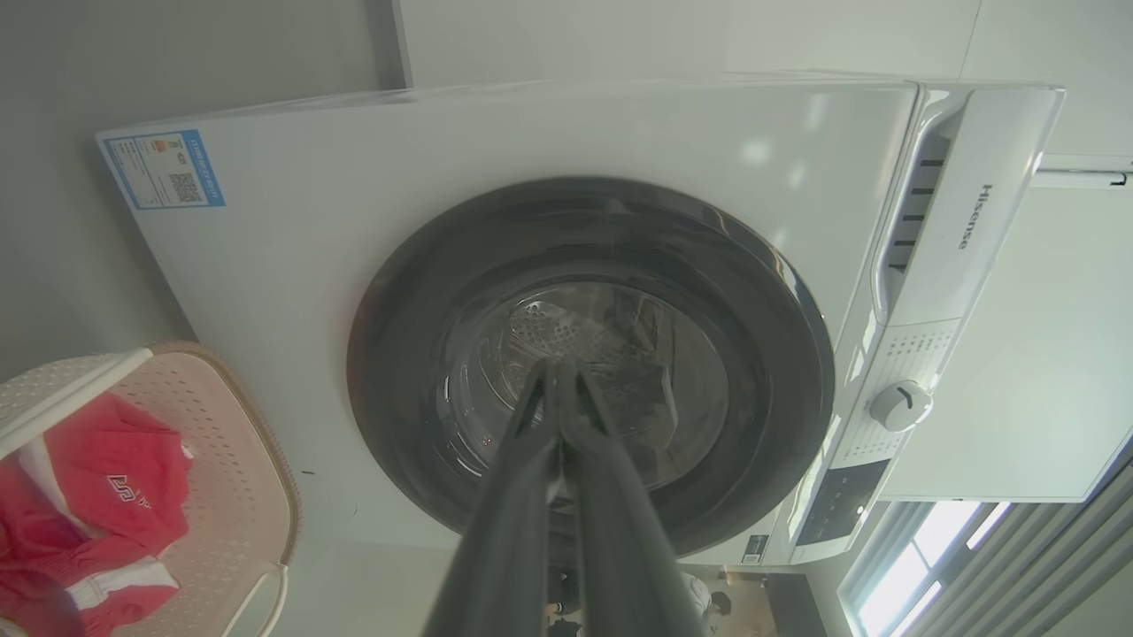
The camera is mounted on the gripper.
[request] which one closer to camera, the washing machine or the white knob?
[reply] The washing machine.
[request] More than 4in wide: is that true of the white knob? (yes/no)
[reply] No.
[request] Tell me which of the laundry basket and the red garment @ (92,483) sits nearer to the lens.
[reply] The red garment.
